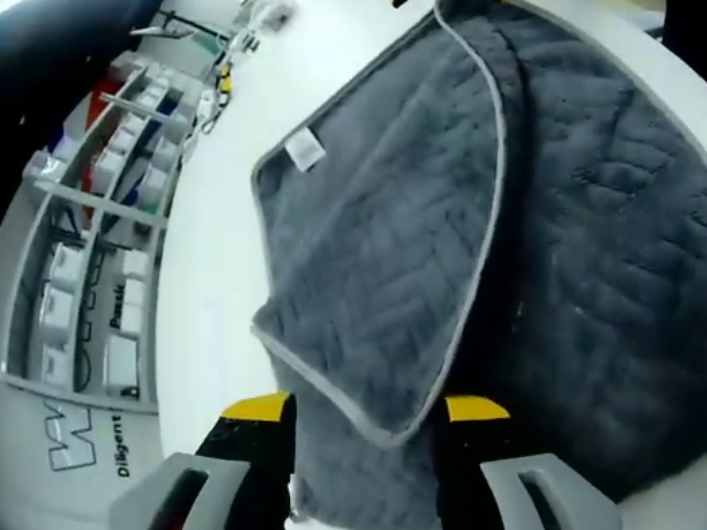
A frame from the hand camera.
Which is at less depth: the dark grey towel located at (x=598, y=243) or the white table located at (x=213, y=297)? the dark grey towel
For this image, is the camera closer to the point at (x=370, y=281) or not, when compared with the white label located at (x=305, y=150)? yes
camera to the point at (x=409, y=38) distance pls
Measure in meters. 0.208 meters
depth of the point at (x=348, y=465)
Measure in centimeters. 15.5 centimeters
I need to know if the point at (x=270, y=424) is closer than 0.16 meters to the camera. yes
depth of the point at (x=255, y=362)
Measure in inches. 10.8 inches
